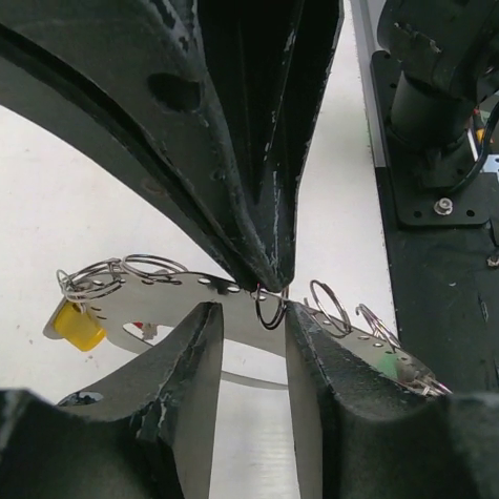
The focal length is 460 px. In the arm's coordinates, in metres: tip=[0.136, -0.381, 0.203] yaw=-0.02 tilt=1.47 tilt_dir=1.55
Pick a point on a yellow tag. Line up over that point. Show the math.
Yellow tag: at (73, 325)
Where the gripper would land: (252, 312)
Error right in the image ≈ -0.072 m
Error up in the image ≈ 0.009 m (measured parallel to the ground, though from here the point appears below the landing spot)
Image right, in the arm's axes = (cos(yaw), sin(yaw)) = (cos(-0.02), sin(-0.02)) = (1.000, -0.020)
Image up, in the arm's axes = (-sin(yaw), cos(yaw)) = (0.020, 1.000)
Move = error right · image right + error up · image up = -0.072 · (1.000, -0.020) + 0.009 · (0.020, 1.000) = (-0.072, 0.010) m
Goal = tip + move = (0.136, -0.381) + (-0.072, 0.010) = (0.064, -0.371) m
Distance to move = √((-0.072)² + 0.010²) = 0.073 m
Lined up to begin with (within 0.02 m)? 0.073 ≥ 0.02, so no
